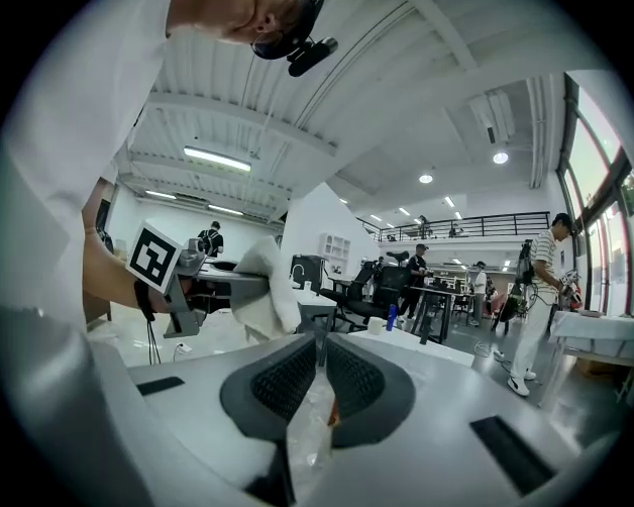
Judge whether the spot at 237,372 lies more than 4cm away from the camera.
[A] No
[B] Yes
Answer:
[B] Yes
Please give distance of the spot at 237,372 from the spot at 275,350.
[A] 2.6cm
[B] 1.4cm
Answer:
[A] 2.6cm
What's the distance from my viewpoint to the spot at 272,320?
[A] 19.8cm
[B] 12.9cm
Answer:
[A] 19.8cm
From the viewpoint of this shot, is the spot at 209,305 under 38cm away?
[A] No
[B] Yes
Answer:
[B] Yes
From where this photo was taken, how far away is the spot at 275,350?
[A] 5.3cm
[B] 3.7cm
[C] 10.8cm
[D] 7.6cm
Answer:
[D] 7.6cm
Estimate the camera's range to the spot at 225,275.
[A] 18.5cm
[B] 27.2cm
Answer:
[A] 18.5cm
